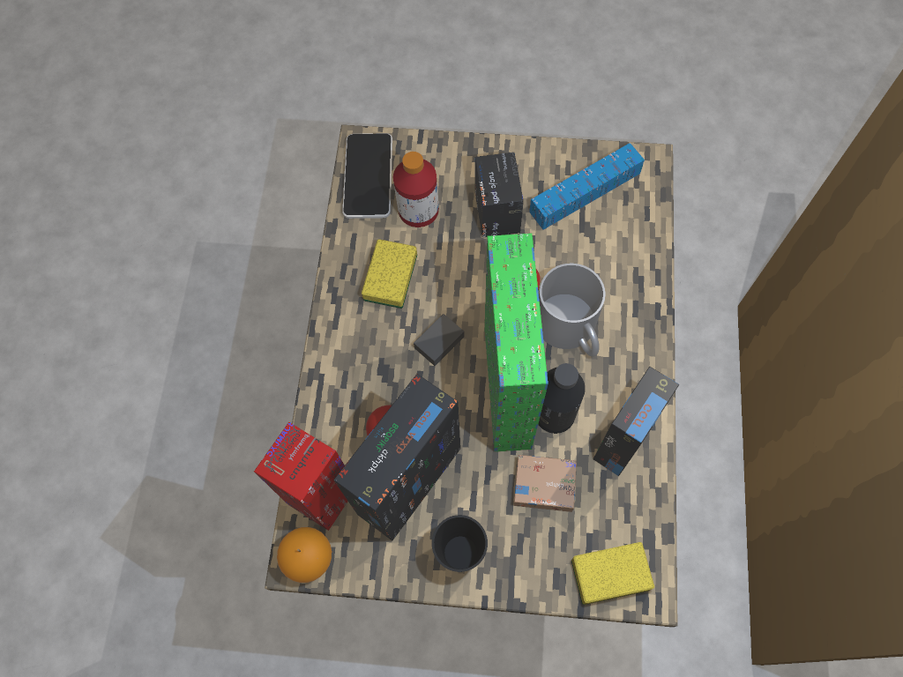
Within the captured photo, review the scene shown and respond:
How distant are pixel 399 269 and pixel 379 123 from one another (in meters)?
0.991

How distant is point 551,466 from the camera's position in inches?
45.88

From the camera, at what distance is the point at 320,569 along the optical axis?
3.616 feet

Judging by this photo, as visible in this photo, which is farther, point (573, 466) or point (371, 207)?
point (371, 207)

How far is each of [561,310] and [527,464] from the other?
0.816 feet

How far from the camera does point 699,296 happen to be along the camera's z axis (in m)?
1.963

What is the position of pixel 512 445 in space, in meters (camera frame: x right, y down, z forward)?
(0.085, 0.148, 1.176)

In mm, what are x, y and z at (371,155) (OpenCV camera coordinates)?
(-130, -298, 1386)

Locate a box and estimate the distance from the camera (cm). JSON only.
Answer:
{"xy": [498, 194], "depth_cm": 124.9}

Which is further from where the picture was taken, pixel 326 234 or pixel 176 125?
pixel 176 125

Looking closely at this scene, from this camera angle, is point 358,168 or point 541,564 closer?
point 541,564

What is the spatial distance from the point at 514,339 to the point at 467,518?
263 millimetres

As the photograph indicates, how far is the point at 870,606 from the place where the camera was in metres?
1.176

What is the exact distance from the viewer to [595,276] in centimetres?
119.4

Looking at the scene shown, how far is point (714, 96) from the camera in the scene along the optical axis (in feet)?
7.129

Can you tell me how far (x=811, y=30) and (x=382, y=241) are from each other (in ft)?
5.131

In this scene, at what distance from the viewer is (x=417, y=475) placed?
1.049m

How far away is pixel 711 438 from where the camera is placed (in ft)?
6.025
